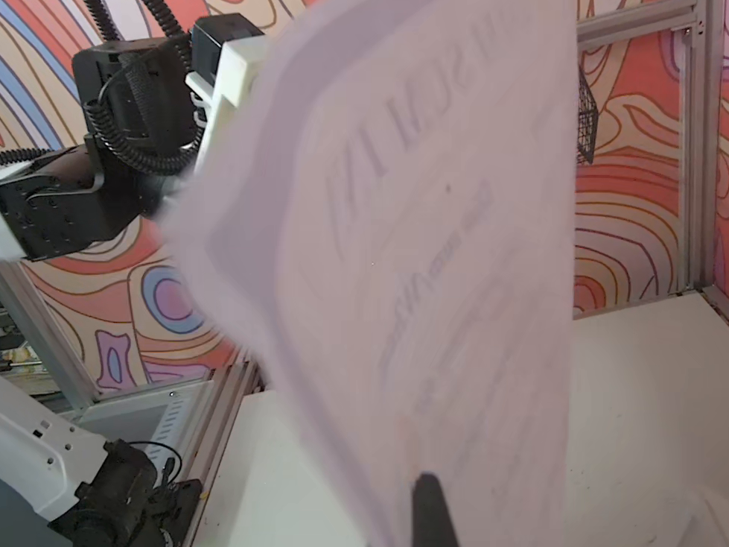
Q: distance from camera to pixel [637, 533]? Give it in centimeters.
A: approx. 48.3 cm
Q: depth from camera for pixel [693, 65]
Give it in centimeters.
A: approx. 58.5 cm
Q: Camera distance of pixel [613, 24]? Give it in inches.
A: approx. 22.4 in
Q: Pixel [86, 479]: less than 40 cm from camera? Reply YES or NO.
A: NO
